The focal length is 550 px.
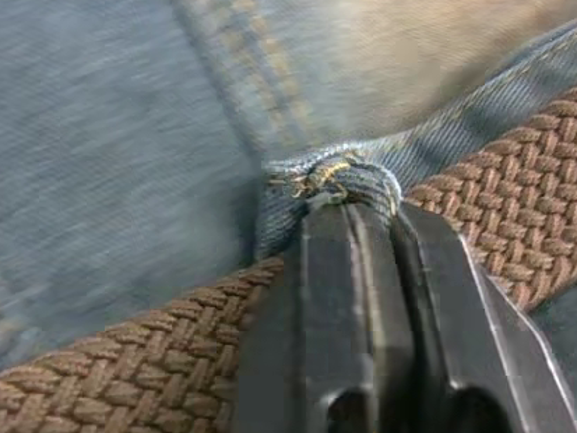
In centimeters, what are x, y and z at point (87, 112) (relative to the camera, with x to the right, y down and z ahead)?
(-3.5, -1.8, 9.9)

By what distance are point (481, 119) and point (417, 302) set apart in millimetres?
60

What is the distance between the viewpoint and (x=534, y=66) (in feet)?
0.375

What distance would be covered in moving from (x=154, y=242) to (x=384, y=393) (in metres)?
0.050

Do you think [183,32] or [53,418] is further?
[183,32]

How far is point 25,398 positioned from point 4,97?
5.0 cm

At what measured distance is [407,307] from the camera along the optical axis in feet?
0.217

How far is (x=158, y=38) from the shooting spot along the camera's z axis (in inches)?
4.25

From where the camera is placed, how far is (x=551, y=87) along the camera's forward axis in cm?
11.1

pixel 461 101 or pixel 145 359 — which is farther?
pixel 461 101

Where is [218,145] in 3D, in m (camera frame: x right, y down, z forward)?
(-0.013, -0.013, 0.105)

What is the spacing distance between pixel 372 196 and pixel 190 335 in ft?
0.115

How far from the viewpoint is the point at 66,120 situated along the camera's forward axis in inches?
3.84

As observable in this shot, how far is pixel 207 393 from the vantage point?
79mm

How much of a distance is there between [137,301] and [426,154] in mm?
61

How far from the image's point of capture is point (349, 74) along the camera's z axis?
121 millimetres

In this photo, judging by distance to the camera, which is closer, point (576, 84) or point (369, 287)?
point (369, 287)

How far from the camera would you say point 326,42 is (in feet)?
0.400

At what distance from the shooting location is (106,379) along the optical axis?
3.06 inches

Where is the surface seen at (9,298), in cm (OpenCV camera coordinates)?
(-4.3, 1.3, 8.7)

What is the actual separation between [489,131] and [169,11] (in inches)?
2.69
